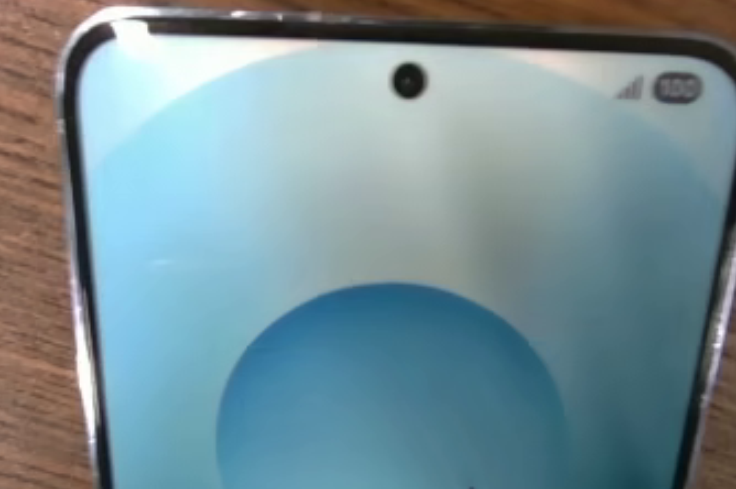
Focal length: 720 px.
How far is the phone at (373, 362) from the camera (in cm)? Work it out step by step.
Actual span ≈ 7.2 cm
Edge pixels: (80, 362), (717, 362)
Apparent span = 717 - 80 = 637 px
Distance = focal length * actual span / apparent span = 720 * 7.2 / 637 = 8.1 cm
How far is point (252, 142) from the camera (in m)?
0.072
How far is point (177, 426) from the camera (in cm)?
8.0
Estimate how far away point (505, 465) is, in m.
0.083
